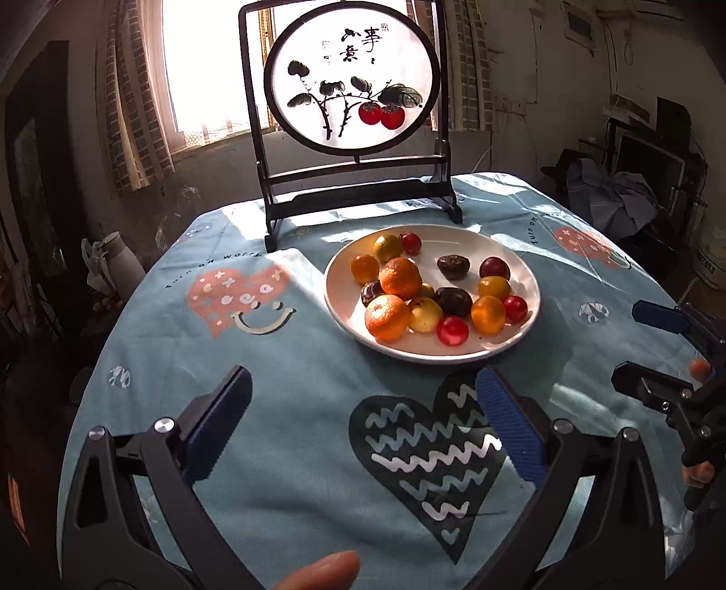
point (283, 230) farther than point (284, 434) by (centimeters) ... 31.1
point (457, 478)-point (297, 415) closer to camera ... point (457, 478)
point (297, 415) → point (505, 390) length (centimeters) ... 19.0
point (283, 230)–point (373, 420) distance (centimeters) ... 41.0
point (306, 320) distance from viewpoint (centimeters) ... 32.0
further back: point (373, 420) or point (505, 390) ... point (373, 420)
